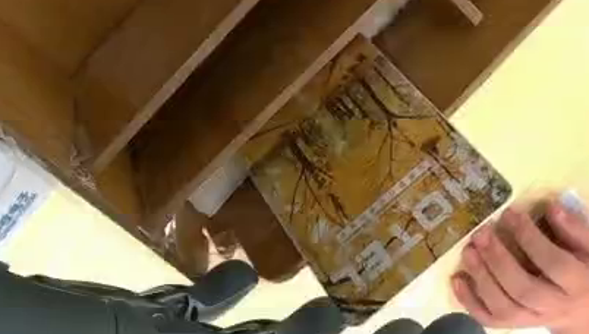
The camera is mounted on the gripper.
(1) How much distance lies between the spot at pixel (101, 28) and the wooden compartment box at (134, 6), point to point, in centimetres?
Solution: 1.4 centimetres
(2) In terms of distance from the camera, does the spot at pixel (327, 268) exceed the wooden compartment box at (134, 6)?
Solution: No.
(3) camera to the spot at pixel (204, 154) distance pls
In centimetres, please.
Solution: Close to 19.2 centimetres.
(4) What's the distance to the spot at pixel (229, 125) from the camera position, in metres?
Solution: 0.192 metres.
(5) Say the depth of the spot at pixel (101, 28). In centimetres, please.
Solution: That's 23.4 centimetres.
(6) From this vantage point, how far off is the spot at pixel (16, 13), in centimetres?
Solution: It's 21.9 centimetres away.
